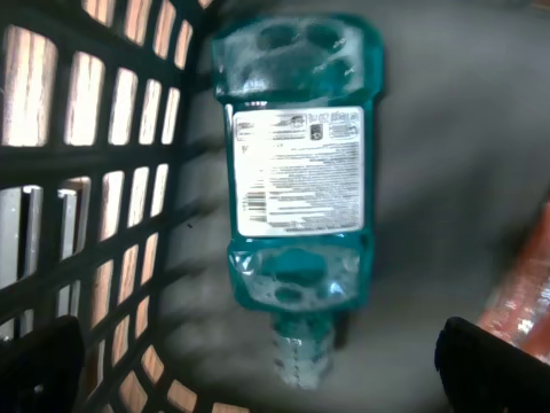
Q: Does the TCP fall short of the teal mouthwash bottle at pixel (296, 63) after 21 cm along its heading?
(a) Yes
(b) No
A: b
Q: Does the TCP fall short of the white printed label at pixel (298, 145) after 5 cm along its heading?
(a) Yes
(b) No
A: a
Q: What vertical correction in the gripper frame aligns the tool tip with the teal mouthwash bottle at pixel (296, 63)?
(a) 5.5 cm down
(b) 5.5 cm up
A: b
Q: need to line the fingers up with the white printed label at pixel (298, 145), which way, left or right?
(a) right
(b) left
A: a
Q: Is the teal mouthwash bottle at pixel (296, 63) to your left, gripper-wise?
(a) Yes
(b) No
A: b
